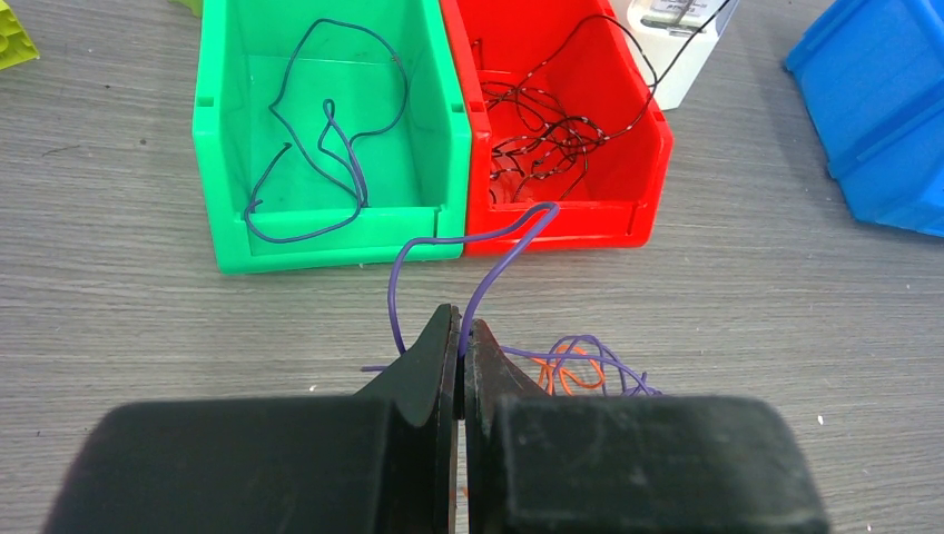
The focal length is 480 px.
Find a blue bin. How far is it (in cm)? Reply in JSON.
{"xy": [866, 56], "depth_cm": 40.9}
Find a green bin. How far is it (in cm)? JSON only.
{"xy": [414, 158], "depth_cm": 30.9}
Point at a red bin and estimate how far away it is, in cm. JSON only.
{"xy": [505, 32], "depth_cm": 33.9}
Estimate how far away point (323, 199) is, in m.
0.28
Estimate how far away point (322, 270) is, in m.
0.27
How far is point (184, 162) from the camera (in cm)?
27.4
